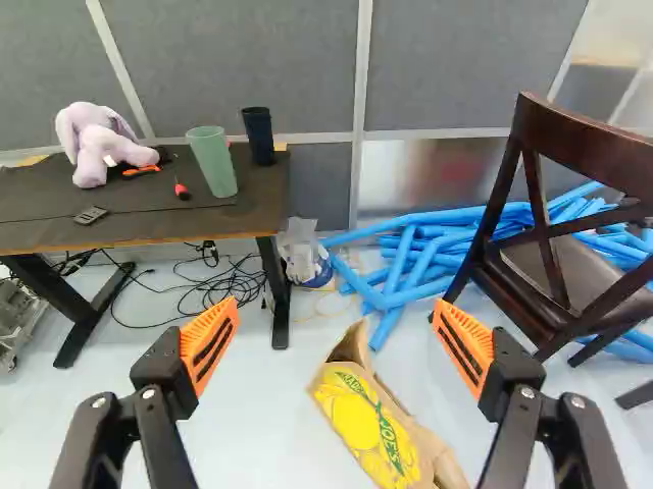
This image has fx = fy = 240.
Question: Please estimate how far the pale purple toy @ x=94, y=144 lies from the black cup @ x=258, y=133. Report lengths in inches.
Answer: 18.7

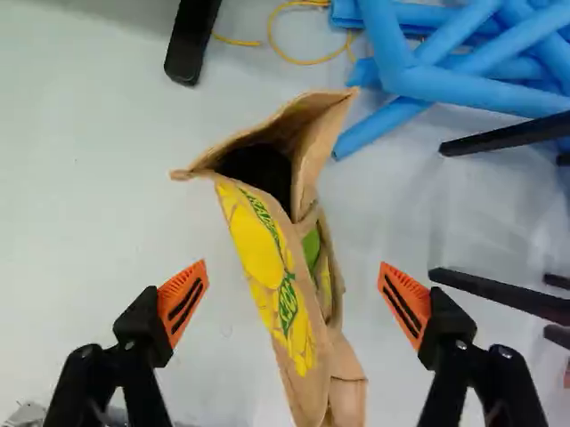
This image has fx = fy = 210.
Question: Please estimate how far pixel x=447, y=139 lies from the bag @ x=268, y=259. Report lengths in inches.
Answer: 23.7

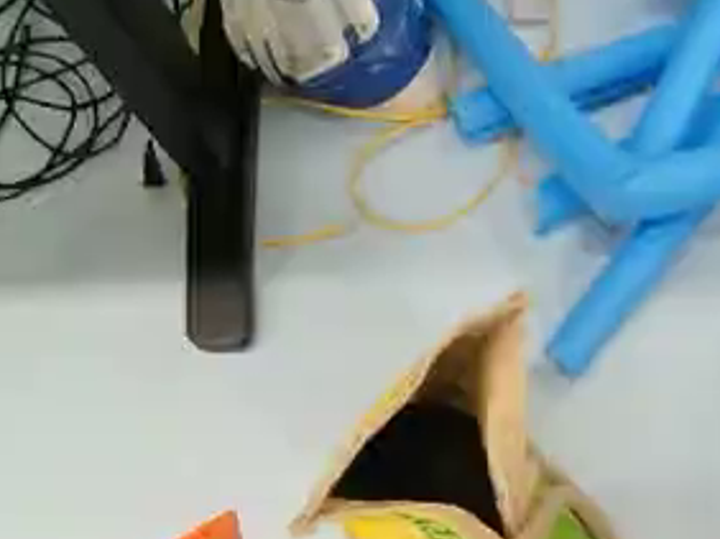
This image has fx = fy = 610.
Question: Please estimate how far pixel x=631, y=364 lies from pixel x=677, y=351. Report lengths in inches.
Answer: 2.3

